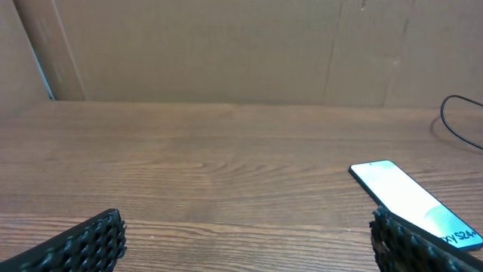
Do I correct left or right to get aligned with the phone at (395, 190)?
right
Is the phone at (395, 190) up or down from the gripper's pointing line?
down
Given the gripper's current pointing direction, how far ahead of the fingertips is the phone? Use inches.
7.8 inches
